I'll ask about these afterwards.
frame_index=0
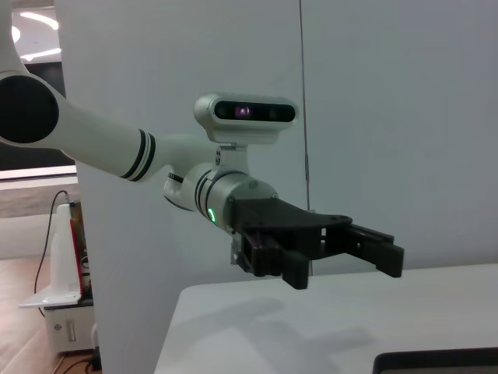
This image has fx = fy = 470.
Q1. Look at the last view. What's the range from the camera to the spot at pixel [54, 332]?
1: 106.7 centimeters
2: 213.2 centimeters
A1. 2: 213.2 centimeters

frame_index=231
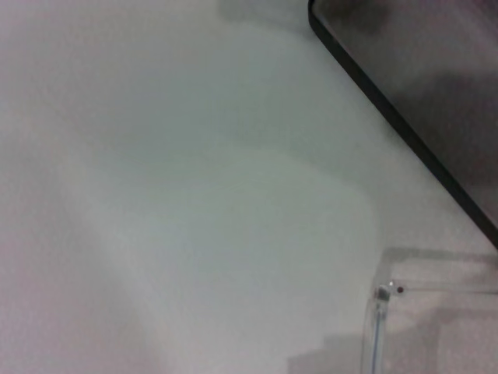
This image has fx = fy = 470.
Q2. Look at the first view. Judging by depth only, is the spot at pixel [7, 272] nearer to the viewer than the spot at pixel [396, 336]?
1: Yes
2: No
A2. 2: No

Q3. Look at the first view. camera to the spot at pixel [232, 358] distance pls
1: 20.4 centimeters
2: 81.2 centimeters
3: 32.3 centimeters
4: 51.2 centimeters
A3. 4: 51.2 centimeters

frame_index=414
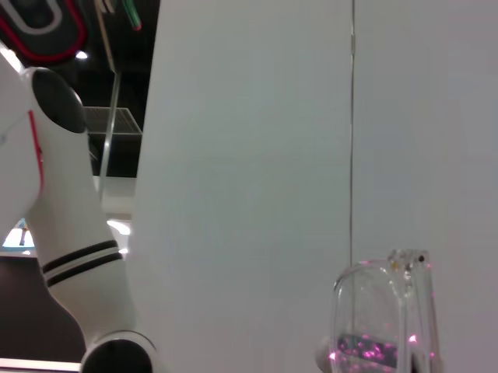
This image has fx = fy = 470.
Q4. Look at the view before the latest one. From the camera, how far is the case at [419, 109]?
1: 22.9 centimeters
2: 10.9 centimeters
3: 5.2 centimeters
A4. 1: 22.9 centimeters

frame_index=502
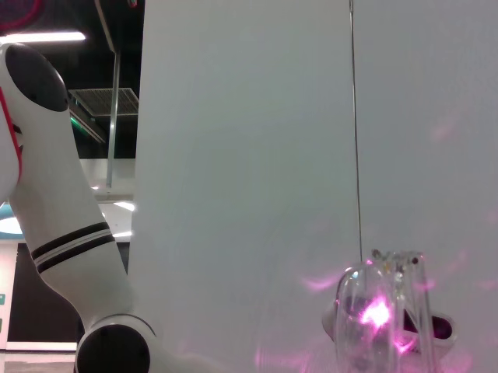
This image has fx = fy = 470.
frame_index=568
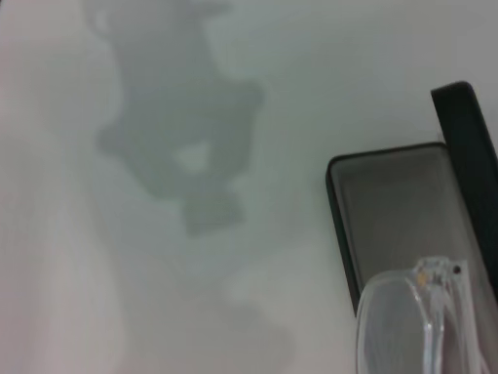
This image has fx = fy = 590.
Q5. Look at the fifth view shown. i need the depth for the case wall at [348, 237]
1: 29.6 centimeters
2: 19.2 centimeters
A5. 1: 29.6 centimeters

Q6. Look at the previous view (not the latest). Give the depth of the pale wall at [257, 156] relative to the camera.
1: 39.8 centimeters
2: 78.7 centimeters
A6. 2: 78.7 centimeters

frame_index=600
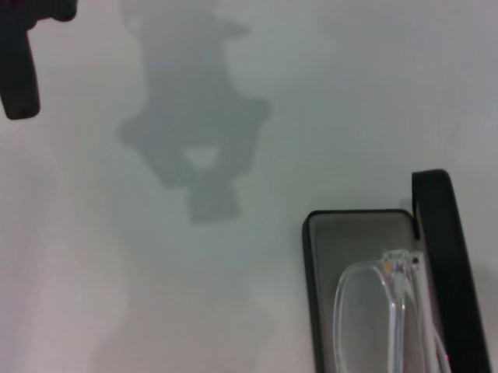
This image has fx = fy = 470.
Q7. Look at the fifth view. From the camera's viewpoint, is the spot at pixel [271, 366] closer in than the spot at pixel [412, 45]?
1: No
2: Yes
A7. 2: Yes

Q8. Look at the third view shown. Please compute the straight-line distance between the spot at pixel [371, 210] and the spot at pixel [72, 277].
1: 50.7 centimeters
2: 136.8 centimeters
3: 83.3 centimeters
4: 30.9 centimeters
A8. 1: 50.7 centimeters

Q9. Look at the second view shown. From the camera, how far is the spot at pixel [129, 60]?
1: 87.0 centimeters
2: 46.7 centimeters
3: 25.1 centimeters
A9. 3: 25.1 centimeters

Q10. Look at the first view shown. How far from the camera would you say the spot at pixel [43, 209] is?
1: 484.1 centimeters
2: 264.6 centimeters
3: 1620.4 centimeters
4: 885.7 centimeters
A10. 1: 484.1 centimeters

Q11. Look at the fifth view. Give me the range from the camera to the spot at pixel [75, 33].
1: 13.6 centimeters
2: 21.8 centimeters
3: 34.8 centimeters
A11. 3: 34.8 centimeters

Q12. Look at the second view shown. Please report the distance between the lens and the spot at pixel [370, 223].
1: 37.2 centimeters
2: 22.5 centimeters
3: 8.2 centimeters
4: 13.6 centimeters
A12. 2: 22.5 centimeters

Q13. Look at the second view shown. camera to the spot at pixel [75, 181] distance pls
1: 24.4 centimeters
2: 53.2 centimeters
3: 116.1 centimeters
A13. 1: 24.4 centimeters

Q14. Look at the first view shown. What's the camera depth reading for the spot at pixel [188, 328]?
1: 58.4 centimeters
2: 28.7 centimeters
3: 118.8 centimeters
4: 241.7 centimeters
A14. 1: 58.4 centimeters

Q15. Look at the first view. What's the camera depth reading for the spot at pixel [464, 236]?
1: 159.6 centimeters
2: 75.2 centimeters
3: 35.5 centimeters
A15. 2: 75.2 centimeters

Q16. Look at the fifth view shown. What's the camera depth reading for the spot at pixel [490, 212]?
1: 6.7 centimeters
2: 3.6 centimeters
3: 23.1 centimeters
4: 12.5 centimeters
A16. 3: 23.1 centimeters

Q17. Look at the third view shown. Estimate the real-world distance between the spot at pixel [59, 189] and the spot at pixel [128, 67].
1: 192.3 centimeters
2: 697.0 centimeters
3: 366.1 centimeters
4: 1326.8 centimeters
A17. 3: 366.1 centimeters

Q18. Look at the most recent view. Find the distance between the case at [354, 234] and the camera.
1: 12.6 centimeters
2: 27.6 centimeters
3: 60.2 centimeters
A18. 2: 27.6 centimeters

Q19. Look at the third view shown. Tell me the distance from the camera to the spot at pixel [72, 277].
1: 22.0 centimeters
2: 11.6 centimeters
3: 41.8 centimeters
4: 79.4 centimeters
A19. 3: 41.8 centimeters

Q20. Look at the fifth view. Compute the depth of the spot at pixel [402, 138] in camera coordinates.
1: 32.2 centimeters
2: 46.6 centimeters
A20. 1: 32.2 centimeters

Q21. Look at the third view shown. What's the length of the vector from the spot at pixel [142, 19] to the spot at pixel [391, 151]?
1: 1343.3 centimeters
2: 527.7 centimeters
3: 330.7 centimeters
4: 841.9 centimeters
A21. 3: 330.7 centimeters

